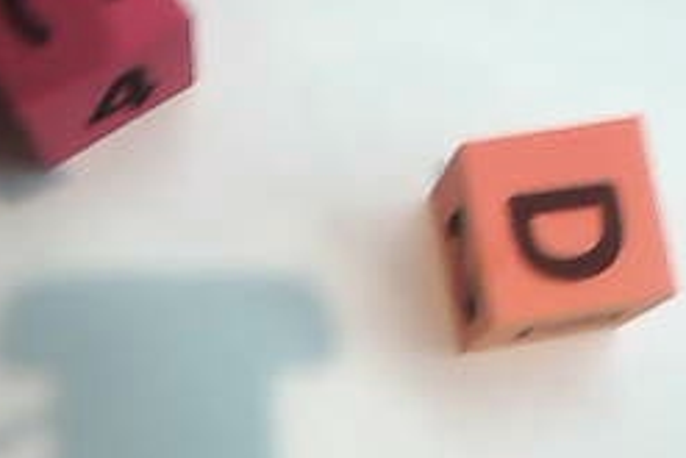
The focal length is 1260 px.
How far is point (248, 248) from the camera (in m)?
0.371
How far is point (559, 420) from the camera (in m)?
0.377
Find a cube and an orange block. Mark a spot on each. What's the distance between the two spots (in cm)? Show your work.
Cube: at (76, 29), depth ~ 32.3 cm
Orange block: at (545, 217), depth ~ 33.3 cm
Difference in the image plane ~ 13.0 cm
Depth difference = 33.3 - 32.3 = 1.0 cm
Straight-line distance = sqrt(difference in the image plane**2 + depth difference**2) = sqrt(13.0**2 + 1.0**2) = 13.0 cm
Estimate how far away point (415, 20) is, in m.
0.391
